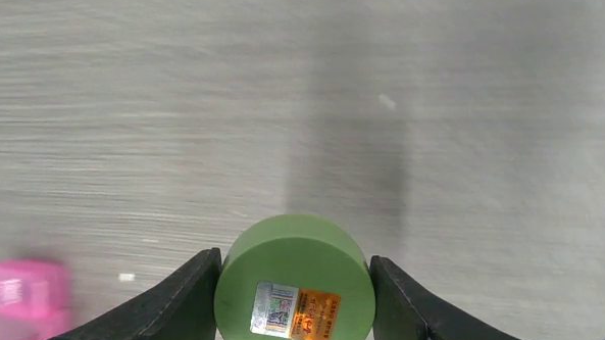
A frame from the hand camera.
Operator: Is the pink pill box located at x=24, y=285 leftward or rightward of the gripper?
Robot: Looks like left.
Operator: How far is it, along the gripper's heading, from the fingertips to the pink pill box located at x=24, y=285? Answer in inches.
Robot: Around 1.7 in forward.
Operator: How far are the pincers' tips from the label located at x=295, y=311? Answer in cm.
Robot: Something like 2.2 cm.
